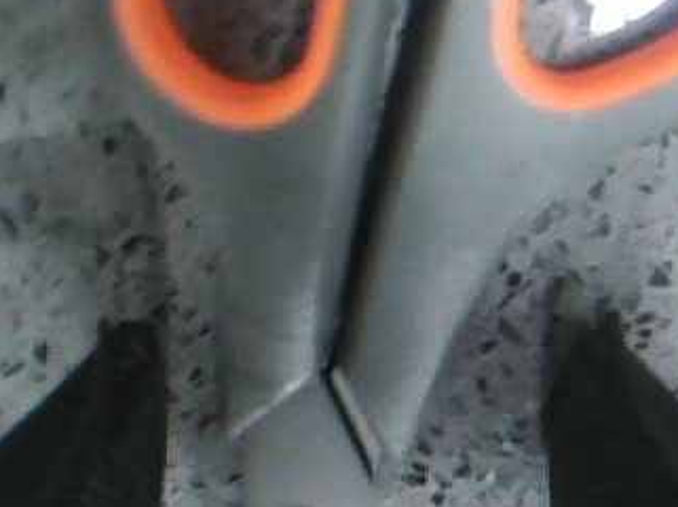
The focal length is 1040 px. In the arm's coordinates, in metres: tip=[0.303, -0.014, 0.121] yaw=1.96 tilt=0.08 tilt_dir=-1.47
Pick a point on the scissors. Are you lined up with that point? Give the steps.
Scissors: pixel (387, 163)
Where the gripper would land: (368, 366)
Gap right in the picture ≈ 0.001 m
Gap up in the picture ≈ 0.024 m
Picture right, in the arm's axes = (cos(yaw), sin(yaw)) = (cos(1.96), sin(1.96)) = (-0.379, 0.925)
Picture up, in the arm's axes = (-sin(yaw), cos(yaw)) = (-0.925, -0.379)
Move = gap right × picture right + gap up × picture up = 0.001 × (-0.379, 0.925) + 0.024 × (-0.925, -0.379) = (-0.023, -0.008) m
Target = tip + move = (0.303, -0.014) + (-0.023, -0.008) = (0.280, -0.022) m
Distance to move = √((-0.023)² + (-0.008)²) = 0.024 m
Lined up (within 0.02 m)? 0.024 ≥ 0.02, so no
